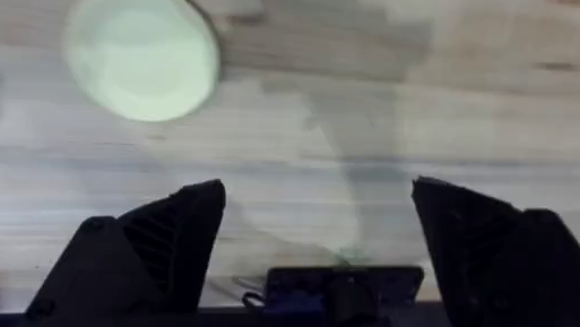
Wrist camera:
Between the surface at [135, 37] and the surface at [283, 173], which is nearer the lens? surface at [135, 37]
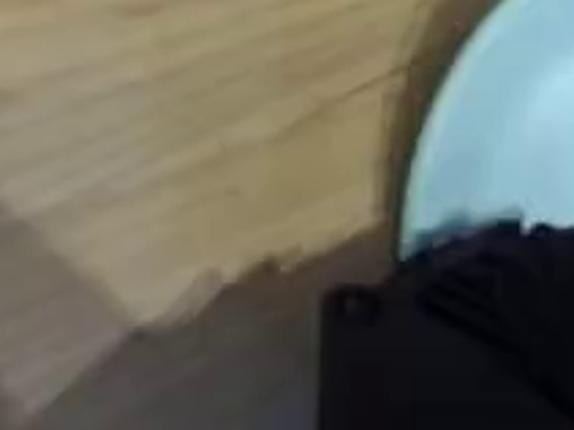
Between the surface at [210, 14] and the surface at [297, 428], which is nearer the lens? surface at [210, 14]
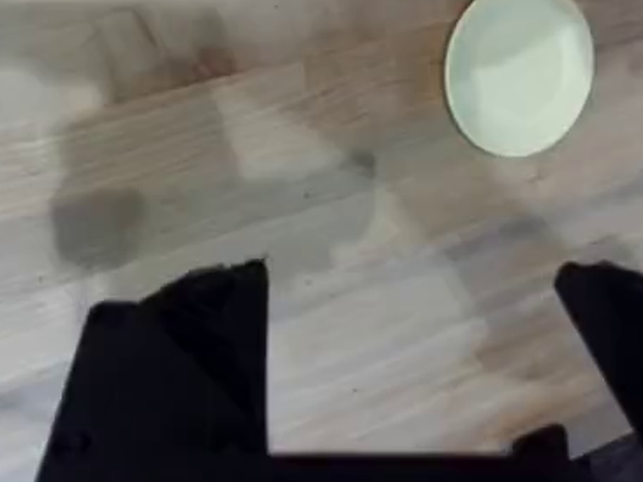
Between the surface at [125, 4] and the surface at [557, 206], which is nearer the lens? surface at [125, 4]
